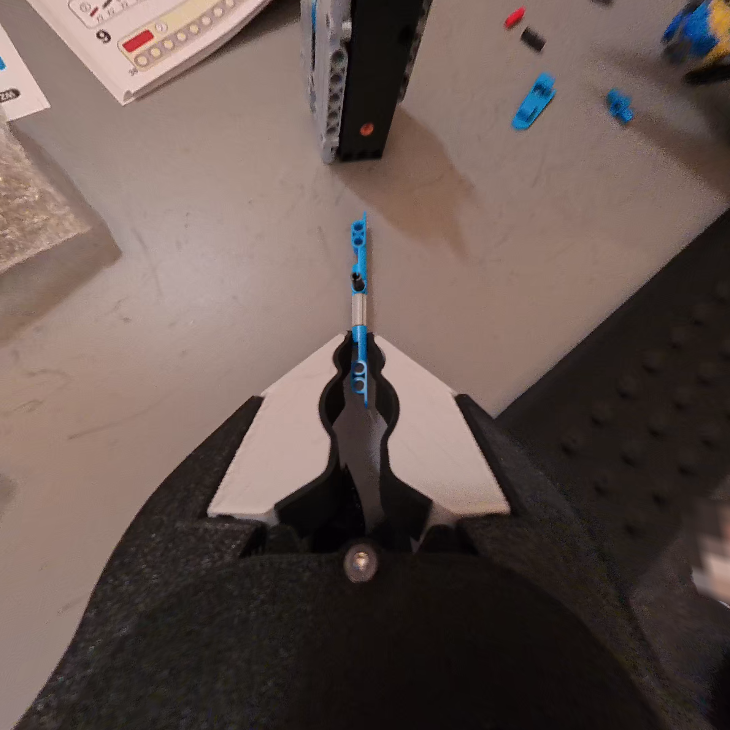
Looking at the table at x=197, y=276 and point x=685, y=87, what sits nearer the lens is the table at x=197, y=276.
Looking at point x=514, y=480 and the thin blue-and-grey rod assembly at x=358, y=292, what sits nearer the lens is point x=514, y=480.
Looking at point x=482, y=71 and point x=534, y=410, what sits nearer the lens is point x=534, y=410.
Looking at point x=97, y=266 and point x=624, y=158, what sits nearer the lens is point x=97, y=266.
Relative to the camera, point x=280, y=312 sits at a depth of 155 millimetres.
